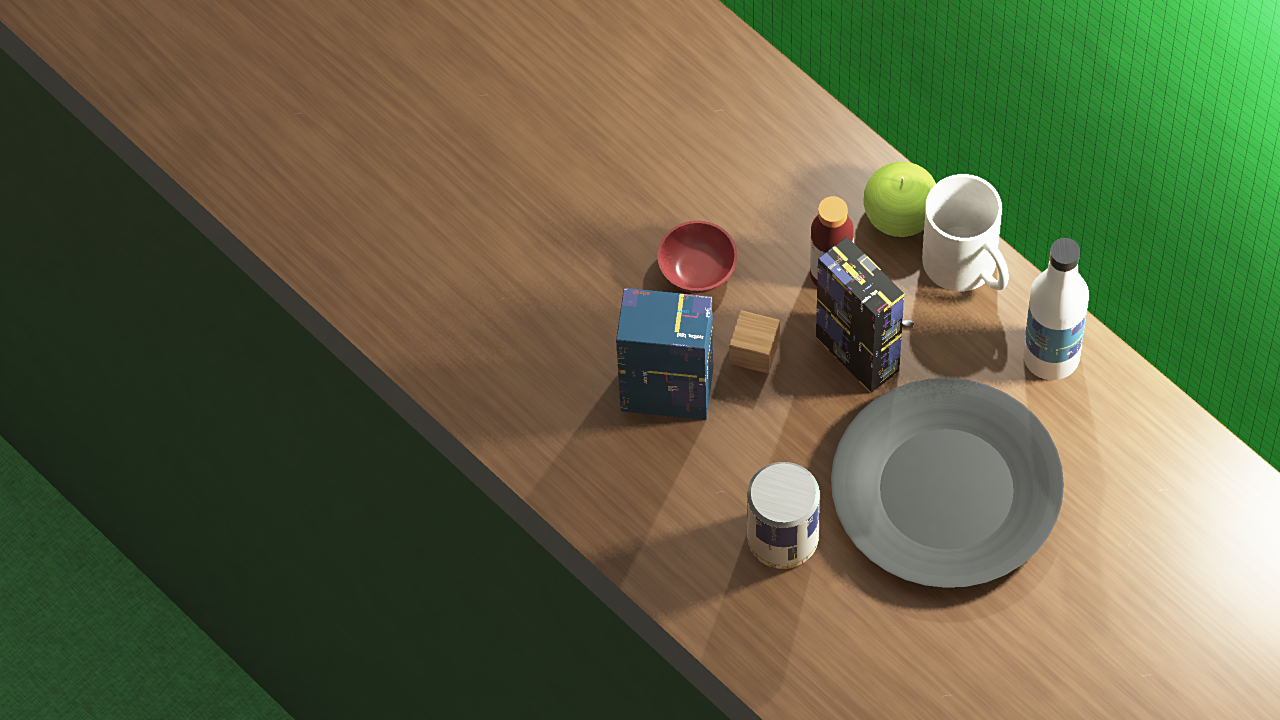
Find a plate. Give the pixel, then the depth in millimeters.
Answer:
(947,482), 4555 millimeters

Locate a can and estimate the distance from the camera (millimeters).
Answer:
(783, 515), 4426 millimeters

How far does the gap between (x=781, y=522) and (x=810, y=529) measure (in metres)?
0.047

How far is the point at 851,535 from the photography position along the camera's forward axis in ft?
14.797

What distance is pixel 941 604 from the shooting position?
4.497 meters

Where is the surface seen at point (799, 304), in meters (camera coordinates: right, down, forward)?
(0.170, -0.059, 4.659)

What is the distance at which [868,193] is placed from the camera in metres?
4.655

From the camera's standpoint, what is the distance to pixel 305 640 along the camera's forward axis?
16.347 feet

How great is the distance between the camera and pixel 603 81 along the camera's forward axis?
4790mm

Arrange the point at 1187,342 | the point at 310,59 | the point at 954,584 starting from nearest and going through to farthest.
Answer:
the point at 954,584
the point at 310,59
the point at 1187,342

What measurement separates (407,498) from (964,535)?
636mm

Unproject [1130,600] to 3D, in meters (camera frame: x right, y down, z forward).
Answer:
(0.504, 0.247, 4.494)

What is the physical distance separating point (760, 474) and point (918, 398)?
23.2cm

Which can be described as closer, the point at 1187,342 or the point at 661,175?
the point at 661,175

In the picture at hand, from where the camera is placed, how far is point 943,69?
17.374 ft

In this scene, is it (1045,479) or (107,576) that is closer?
(1045,479)

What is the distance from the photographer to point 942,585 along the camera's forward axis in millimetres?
4482

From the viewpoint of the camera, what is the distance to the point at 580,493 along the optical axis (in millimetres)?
4564

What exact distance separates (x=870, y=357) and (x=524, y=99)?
0.522 metres
